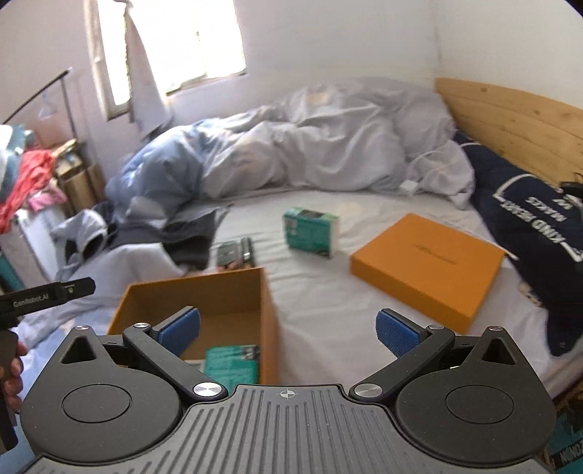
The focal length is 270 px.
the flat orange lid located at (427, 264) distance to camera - 53 centimeters
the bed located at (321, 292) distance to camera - 59 centimeters
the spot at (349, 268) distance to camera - 63 centimeters
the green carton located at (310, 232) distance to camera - 67 centimeters
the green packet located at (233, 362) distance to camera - 40 centimeters
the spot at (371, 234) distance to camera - 74 centimeters
